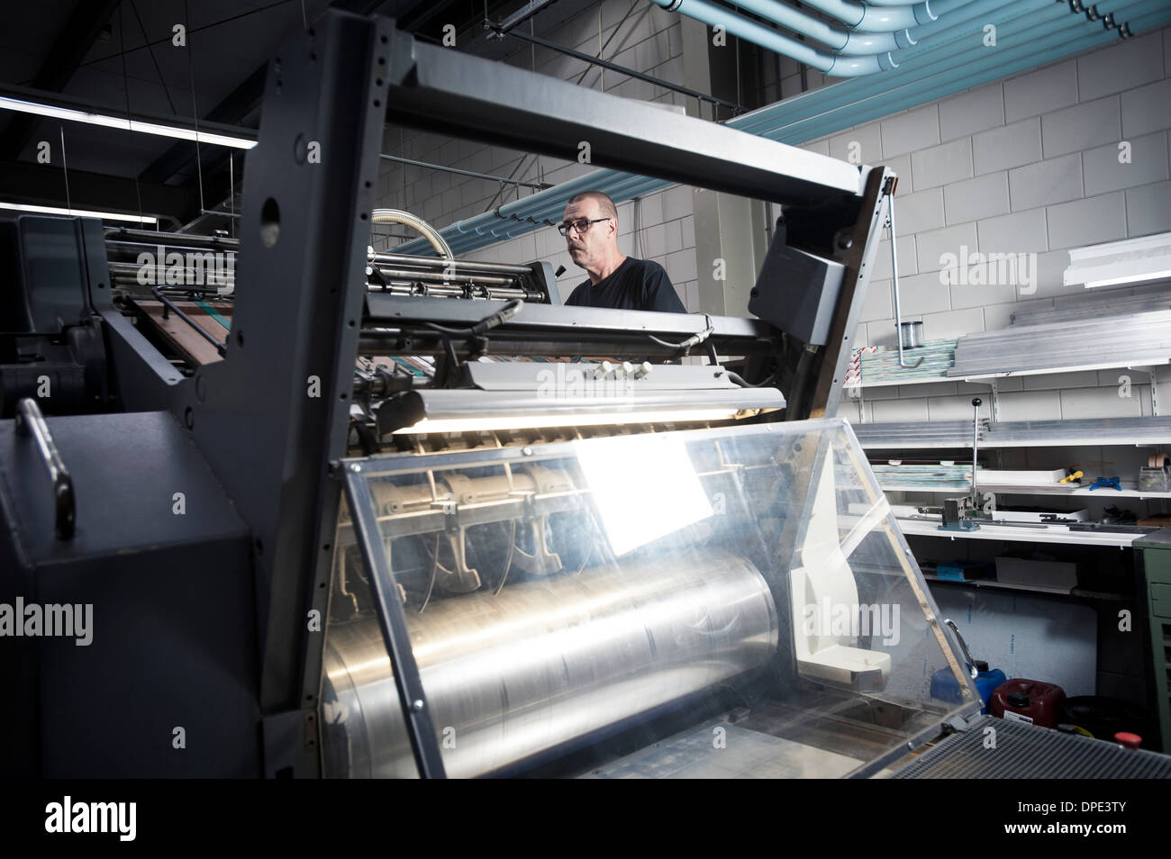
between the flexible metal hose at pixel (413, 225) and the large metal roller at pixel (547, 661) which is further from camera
flexible metal hose
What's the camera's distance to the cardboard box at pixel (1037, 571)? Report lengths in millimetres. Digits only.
4394
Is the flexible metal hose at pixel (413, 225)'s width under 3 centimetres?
Nope
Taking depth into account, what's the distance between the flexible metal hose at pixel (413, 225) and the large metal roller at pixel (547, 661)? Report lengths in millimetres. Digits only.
1899
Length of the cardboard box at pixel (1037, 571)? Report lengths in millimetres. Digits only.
340
